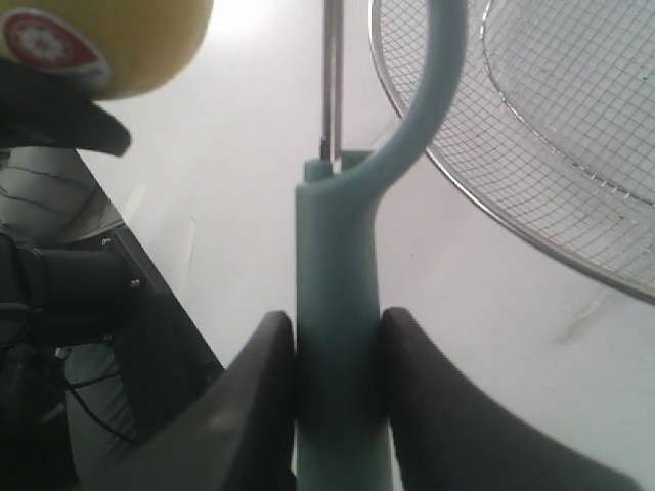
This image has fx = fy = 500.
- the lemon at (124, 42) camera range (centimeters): 9.8
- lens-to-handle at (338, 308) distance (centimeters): 10.4
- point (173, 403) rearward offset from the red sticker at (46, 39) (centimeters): 37.3
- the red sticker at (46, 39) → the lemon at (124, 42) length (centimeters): 1.3
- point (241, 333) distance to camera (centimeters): 43.3
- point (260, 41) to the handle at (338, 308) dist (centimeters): 40.5
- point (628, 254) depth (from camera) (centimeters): 27.2
